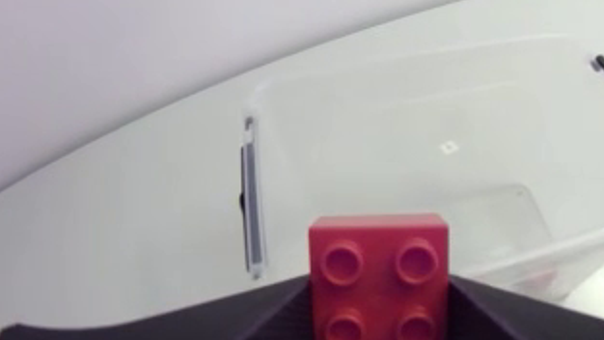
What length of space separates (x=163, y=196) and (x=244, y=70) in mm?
234

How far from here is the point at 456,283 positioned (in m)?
0.090

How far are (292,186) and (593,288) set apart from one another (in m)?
0.299

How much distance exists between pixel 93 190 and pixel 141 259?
0.148 m

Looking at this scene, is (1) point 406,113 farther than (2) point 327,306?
Yes

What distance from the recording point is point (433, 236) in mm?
94

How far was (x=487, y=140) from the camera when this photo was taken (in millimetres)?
378

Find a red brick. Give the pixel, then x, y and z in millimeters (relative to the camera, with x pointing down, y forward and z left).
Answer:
[381, 283], at (26, 96, -17)

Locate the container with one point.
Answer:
[417,56]

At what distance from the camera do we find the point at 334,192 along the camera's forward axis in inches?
15.88

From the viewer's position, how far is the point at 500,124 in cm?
36.5

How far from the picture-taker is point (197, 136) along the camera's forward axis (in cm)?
56.6

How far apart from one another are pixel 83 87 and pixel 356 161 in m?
0.411

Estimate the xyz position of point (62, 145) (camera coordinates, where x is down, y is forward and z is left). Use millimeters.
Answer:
(-36, 603, 372)

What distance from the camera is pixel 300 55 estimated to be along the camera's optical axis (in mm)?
633

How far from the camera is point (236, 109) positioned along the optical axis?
0.585 metres

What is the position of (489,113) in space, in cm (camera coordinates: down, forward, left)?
(-5.0, 35.5, -16.2)

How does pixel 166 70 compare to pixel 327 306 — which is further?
pixel 166 70

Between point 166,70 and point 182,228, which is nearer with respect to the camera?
point 182,228
